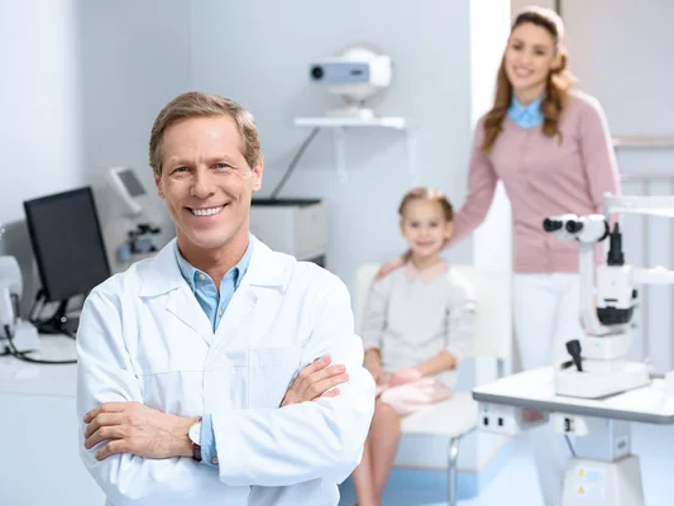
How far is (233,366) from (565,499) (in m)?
1.47

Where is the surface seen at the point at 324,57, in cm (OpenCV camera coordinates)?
(-4, -68, 409)

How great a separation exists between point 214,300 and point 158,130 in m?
0.26

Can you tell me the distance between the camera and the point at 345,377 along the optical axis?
1.66m

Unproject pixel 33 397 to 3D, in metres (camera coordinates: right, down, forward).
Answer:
(-0.70, 0.34, 2.71)

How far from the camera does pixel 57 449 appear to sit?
2681 millimetres

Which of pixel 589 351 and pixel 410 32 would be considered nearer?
pixel 589 351

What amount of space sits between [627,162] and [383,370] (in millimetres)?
1771

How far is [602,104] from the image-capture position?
4889 mm

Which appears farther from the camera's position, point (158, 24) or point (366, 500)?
point (158, 24)

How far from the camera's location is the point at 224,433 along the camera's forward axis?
5.09ft

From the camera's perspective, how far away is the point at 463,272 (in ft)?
11.8

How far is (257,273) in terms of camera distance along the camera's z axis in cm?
168

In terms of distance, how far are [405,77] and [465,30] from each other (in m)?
0.26

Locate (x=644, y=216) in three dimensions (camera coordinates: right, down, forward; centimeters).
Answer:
(126, -15, 480)

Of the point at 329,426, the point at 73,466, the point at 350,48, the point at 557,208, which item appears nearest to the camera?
the point at 329,426

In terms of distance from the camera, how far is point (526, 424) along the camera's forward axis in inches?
111

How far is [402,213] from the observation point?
11.5 feet

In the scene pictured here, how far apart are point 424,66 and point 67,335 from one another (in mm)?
1525

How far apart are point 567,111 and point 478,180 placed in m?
0.37

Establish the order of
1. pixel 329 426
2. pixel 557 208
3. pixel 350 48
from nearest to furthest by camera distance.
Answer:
pixel 329 426, pixel 557 208, pixel 350 48

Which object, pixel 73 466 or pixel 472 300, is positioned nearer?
pixel 73 466

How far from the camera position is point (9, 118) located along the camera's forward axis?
329 cm
